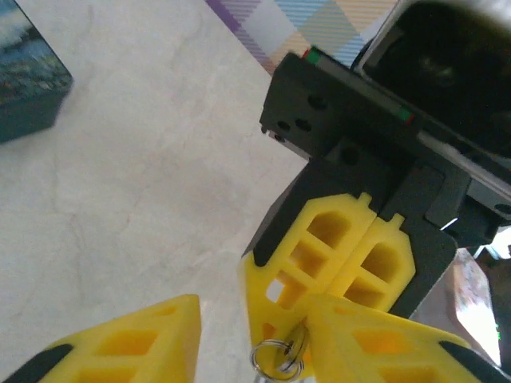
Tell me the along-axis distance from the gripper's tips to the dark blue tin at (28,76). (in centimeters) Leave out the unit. 20.9
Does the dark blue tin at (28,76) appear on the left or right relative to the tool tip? left
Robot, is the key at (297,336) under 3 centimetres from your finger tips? Yes.
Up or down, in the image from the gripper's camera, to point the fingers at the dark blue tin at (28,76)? up
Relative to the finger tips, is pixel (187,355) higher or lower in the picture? Lower.
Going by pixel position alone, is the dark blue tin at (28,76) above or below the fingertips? Above.
